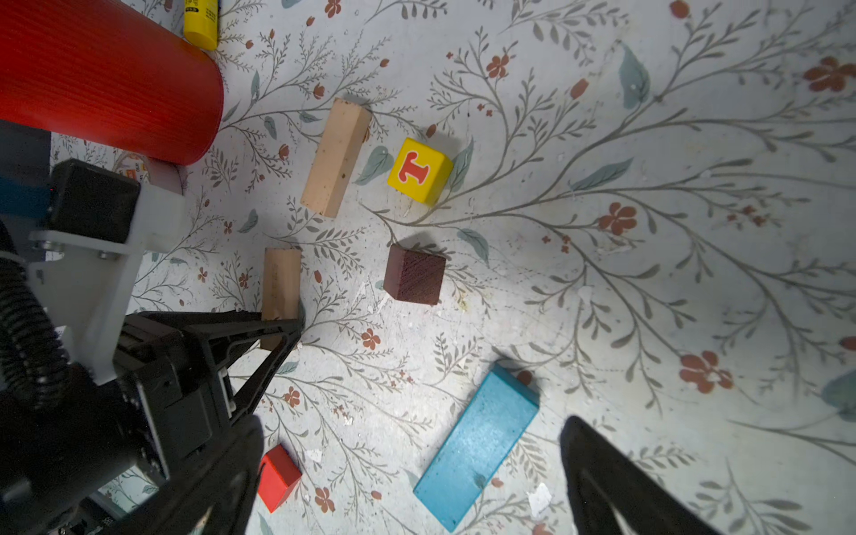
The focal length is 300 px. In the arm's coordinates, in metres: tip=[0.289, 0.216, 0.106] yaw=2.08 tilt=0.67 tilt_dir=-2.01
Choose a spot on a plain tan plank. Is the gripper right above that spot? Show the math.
Plain tan plank: pixel (349, 119)
Going straight down, the gripper lands at: (476, 360)
Offset right in the image: about -0.080 m
Offset up in the image: about 0.148 m
Image right, in the arm's axes = (cos(yaw), sin(yaw)) = (cos(2.08), sin(2.08)) = (-0.487, 0.873)
Image up, in the arm's axes = (-sin(yaw), cos(yaw)) = (-0.873, -0.487)
Move = offset right * image right + offset up * image up = -0.080 * (-0.487, 0.873) + 0.148 * (-0.873, -0.487) = (-0.090, -0.142) m
New position = tip + move = (0.289, 0.216) + (-0.090, -0.142) = (0.199, 0.074) m
Distance to move = sqrt((-0.090)^2 + (-0.142)^2) = 0.168 m
Lined up (within 0.02 m)? 0.168 >= 0.02, so no
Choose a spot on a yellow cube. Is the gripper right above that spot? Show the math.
Yellow cube: pixel (420, 173)
Going straight down, the gripper lands at: (476, 360)
Offset right in the image: about -0.026 m
Offset up in the image: about 0.104 m
Image right, in the arm's axes = (cos(yaw), sin(yaw)) = (cos(2.08), sin(2.08)) = (-0.487, 0.873)
Image up, in the arm's axes = (-sin(yaw), cos(yaw)) = (-0.873, -0.487)
Move = offset right * image right + offset up * image up = -0.026 * (-0.487, 0.873) + 0.104 * (-0.873, -0.487) = (-0.078, -0.073) m
New position = tip + move = (0.289, 0.216) + (-0.078, -0.073) = (0.211, 0.143) m
Distance to move = sqrt((-0.078)^2 + (-0.073)^2) = 0.107 m
Lined up (within 0.02 m)? 0.107 >= 0.02, so no
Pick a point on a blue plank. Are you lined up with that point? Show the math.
Blue plank: pixel (500, 411)
Going straight down, the gripper lands at: (476, 360)
Offset right in the image: about 0.016 m
Offset up in the image: about -0.021 m
Image right, in the arm's axes = (cos(yaw), sin(yaw)) = (cos(2.08), sin(2.08)) = (-0.487, 0.873)
Image up, in the arm's axes = (-sin(yaw), cos(yaw)) = (-0.873, -0.487)
Move = offset right * image right + offset up * image up = 0.016 * (-0.487, 0.873) + (-0.021) * (-0.873, -0.487) = (0.011, 0.024) m
New position = tip + move = (0.289, 0.216) + (0.011, 0.024) = (0.300, 0.240) m
Distance to move = sqrt(0.011^2 + 0.024^2) = 0.026 m
Lined up (within 0.02 m)? 0.026 >= 0.02, so no
